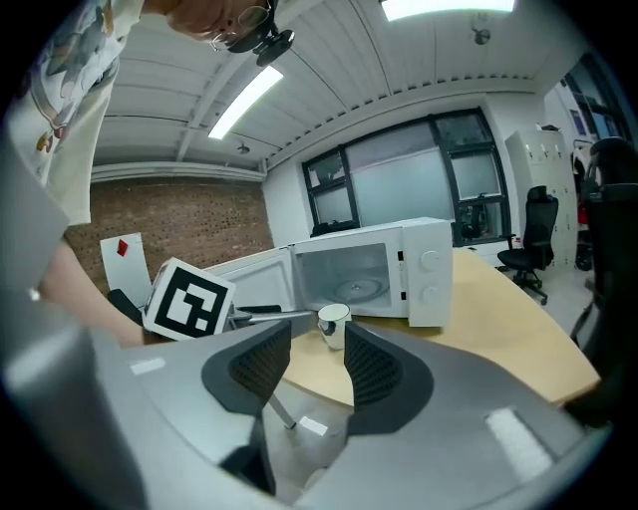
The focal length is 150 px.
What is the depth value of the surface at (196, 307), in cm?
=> 10.1 centimetres
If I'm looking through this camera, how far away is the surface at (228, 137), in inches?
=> 69.9 inches
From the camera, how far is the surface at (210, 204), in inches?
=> 91.2 inches
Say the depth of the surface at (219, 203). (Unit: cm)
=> 245.1 centimetres
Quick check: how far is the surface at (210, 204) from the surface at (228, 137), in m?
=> 1.196 metres
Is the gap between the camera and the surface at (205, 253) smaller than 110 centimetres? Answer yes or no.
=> no
